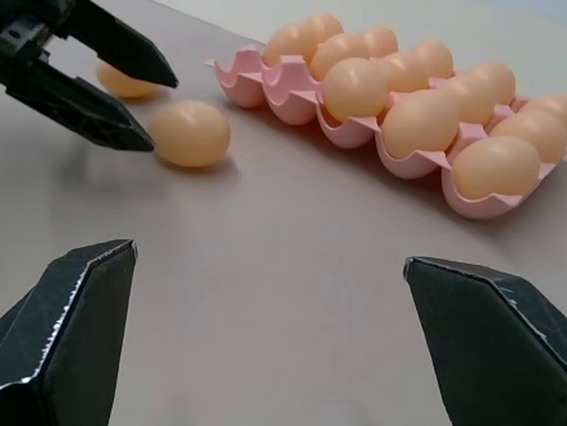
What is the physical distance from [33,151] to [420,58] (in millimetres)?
274

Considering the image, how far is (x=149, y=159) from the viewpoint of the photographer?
1.020 feet

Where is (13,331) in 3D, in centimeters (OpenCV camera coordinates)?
(-3.4, 1.5, 6.1)

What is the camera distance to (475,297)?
0.081 metres

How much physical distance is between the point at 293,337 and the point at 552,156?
0.196 m

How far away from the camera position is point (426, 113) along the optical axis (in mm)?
300

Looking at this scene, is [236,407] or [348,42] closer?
[236,407]

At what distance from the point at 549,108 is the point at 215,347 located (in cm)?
26.4

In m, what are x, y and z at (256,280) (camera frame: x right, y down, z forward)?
(-0.013, 0.032, 0.239)

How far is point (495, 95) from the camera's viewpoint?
0.342m

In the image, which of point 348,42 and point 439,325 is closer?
point 439,325

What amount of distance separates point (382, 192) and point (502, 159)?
6.9 cm

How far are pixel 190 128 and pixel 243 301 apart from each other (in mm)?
114

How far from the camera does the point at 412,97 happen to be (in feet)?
1.022

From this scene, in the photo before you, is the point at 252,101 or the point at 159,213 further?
the point at 252,101

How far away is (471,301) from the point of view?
82 mm

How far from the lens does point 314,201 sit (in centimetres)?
29.9

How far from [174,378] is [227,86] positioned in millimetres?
237

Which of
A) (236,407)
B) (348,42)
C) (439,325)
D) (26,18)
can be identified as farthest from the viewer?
(348,42)

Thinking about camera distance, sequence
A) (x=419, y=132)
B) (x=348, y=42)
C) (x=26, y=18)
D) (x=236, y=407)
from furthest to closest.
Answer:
(x=348, y=42) > (x=419, y=132) > (x=26, y=18) > (x=236, y=407)

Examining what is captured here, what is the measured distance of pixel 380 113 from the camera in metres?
0.325

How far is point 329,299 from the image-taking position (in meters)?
0.235

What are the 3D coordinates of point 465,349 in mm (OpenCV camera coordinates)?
(29, 22, 84)
